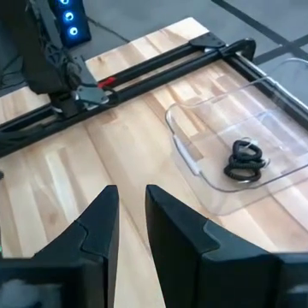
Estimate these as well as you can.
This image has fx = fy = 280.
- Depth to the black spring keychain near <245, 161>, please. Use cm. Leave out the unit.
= 48.7
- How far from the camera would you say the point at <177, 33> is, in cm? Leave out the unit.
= 72.5
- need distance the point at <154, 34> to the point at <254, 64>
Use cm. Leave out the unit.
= 26.0
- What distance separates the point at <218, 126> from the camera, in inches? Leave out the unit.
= 21.9
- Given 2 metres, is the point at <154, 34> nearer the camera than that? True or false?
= True.
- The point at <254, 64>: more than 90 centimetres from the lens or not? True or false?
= False.
